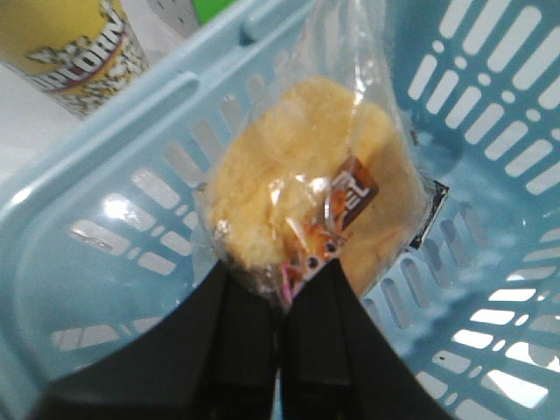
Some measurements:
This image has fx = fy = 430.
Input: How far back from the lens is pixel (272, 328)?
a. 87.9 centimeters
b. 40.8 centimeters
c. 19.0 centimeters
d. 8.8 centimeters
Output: d
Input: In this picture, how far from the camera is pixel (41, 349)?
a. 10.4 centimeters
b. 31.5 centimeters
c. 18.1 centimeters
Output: c
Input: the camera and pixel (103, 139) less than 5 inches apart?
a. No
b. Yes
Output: a
